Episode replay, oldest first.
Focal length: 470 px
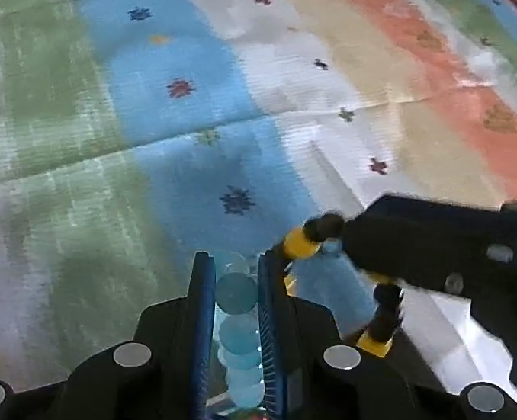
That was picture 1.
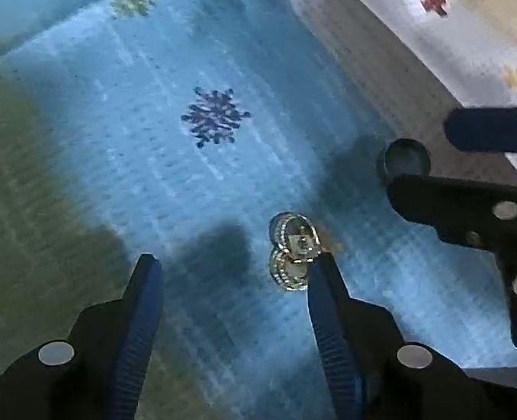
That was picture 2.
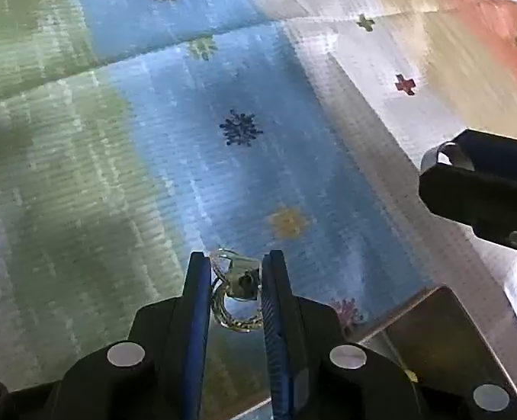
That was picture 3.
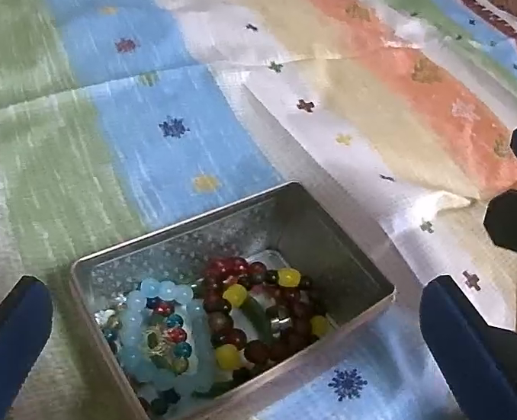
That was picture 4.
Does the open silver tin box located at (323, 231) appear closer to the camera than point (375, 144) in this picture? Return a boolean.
True

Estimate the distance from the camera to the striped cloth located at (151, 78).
0.394 m.

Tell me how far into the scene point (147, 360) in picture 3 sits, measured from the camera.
0.080 m.

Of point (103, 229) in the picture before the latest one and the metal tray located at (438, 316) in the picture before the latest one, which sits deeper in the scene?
Point (103, 229) in the picture before the latest one.

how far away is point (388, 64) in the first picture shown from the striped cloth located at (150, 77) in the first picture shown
0.256 m.

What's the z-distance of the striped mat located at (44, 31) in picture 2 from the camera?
0.156 m.

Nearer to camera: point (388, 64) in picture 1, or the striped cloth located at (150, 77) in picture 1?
The striped cloth located at (150, 77) in picture 1.

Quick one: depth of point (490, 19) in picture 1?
0.628 m.

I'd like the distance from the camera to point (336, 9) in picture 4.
0.575 m.

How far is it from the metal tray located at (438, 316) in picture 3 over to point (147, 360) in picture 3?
0.141 m.

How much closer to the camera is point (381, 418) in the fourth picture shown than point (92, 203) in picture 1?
0.049 m.

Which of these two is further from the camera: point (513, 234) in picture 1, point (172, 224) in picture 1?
Point (172, 224) in picture 1.

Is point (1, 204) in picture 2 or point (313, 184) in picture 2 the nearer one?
Point (1, 204) in picture 2.

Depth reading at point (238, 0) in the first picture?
0.475 m.

